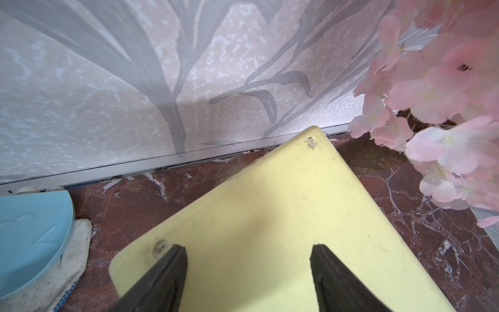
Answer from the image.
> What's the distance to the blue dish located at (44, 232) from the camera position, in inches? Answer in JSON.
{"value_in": 10.0}
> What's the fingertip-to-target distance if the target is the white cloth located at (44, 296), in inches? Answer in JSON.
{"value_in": 13.1}
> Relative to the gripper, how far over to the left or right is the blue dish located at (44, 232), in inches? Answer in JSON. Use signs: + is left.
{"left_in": 11.8}
